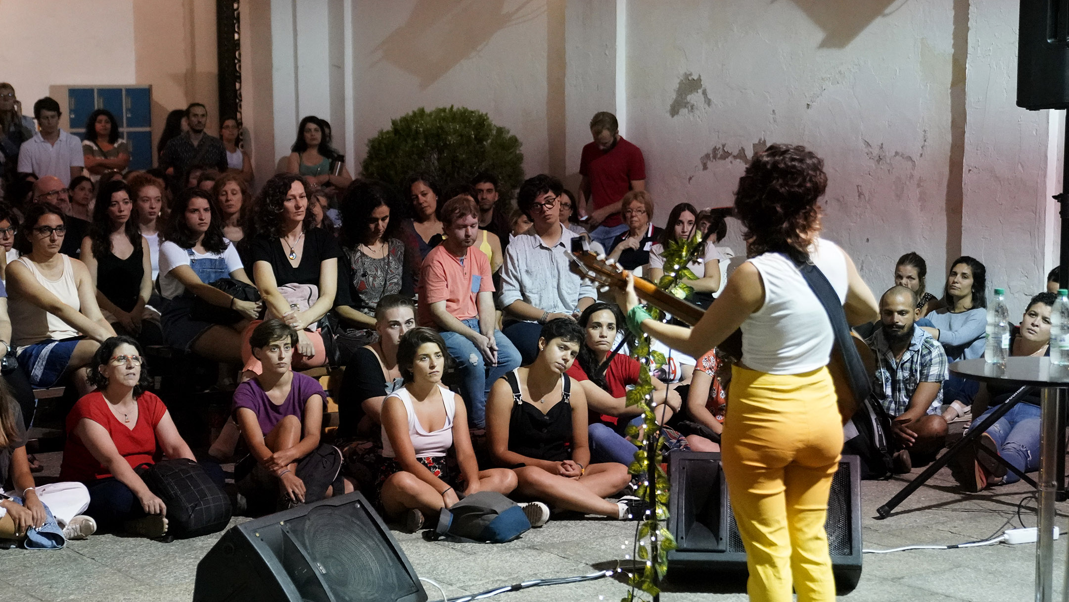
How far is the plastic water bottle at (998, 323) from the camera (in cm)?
558.6
